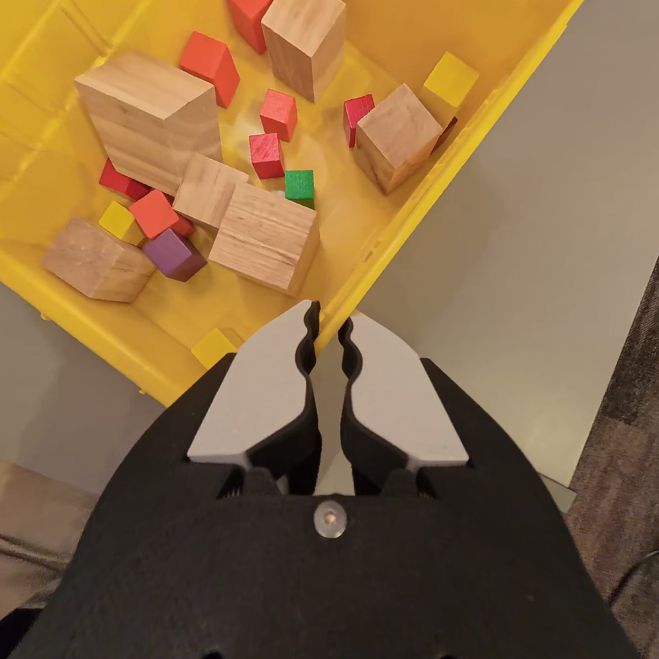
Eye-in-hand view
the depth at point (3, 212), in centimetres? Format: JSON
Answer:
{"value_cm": 16.6}
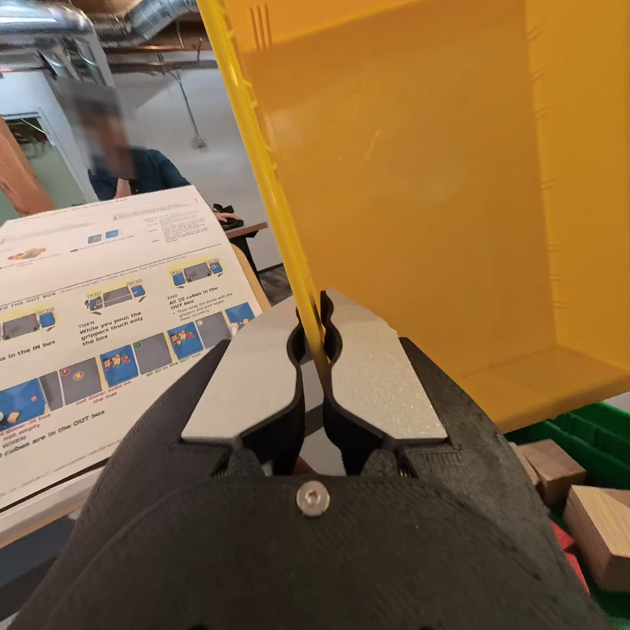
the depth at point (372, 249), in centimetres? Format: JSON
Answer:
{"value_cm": 18.4}
